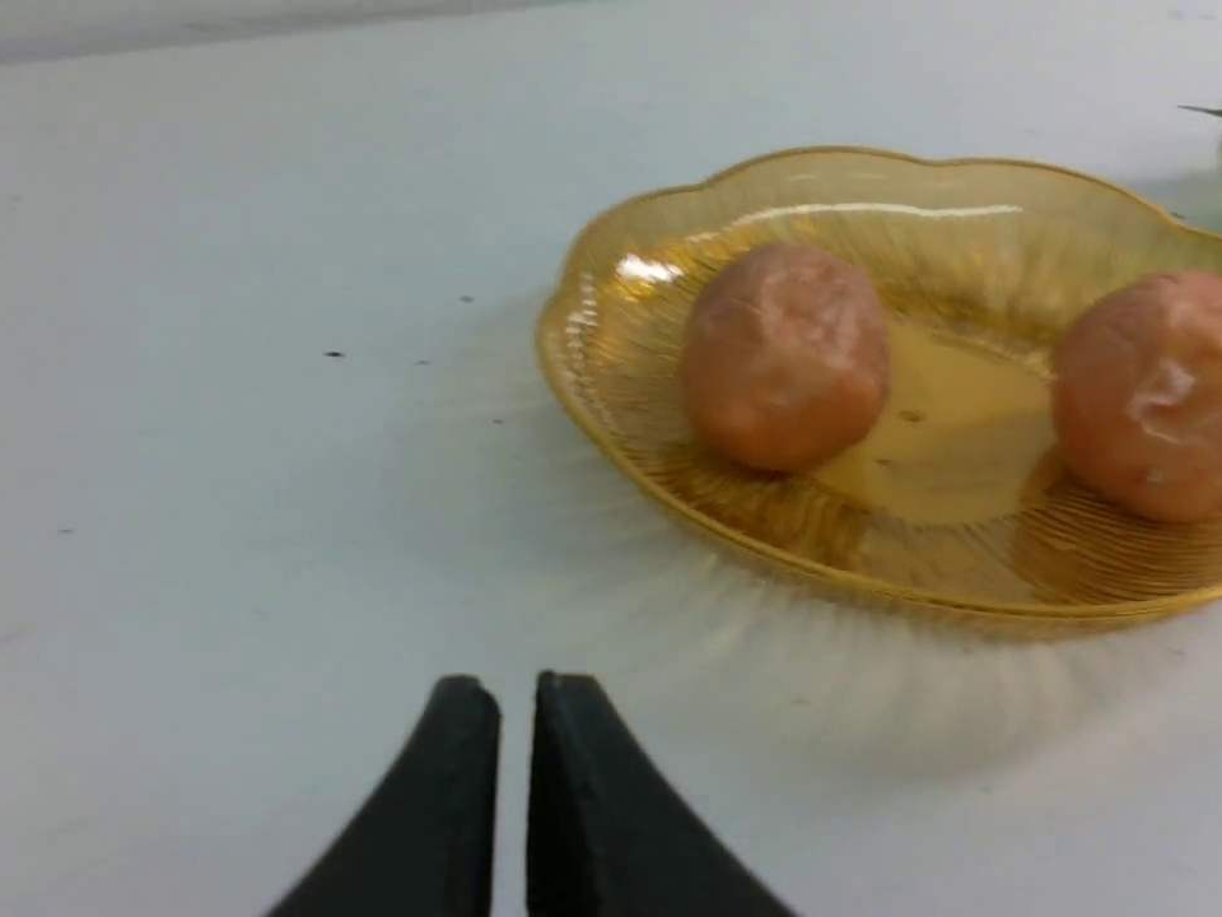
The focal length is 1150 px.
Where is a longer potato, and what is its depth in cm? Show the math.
Pixel: (1172, 394)
Endpoints: (1175, 271), (1175, 522)
Size in pixels = 522 − 271 = 251 px
True size ≈ 7.4 cm
Distance = focal length × true size / size in pixels = 1150 × 7.4 / 251 = 33.9 cm
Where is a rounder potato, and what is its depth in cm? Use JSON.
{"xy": [786, 357], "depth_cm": 33.4}
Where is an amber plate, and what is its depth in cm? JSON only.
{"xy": [638, 217], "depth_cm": 44.0}
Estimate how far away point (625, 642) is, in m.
0.329
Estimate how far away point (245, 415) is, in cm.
41.8
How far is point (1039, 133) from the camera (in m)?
0.561
